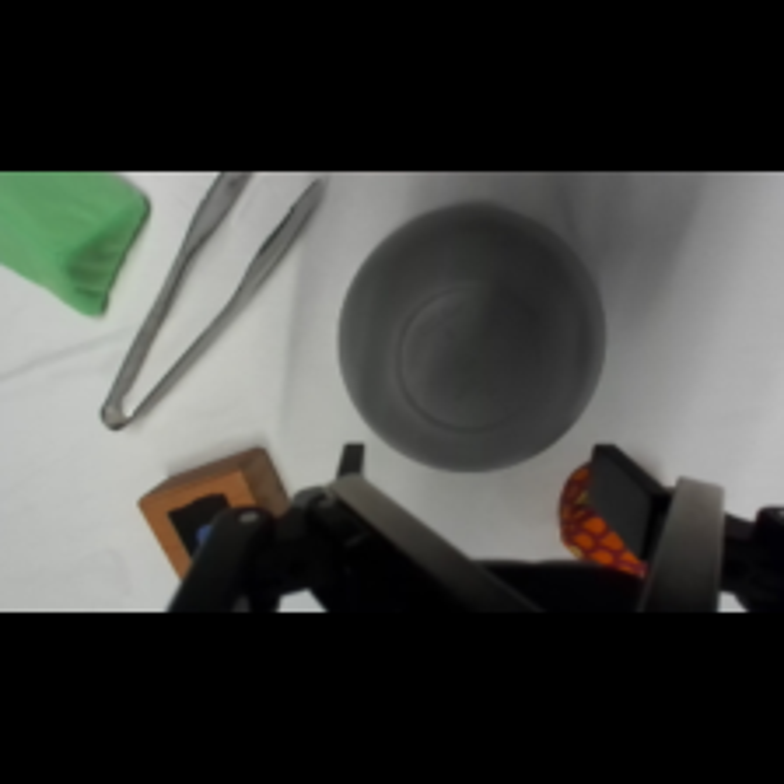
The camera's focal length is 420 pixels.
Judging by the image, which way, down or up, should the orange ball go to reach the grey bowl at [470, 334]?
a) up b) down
a
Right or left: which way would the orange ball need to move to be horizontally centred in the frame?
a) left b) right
a
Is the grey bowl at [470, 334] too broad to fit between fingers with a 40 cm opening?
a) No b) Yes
a
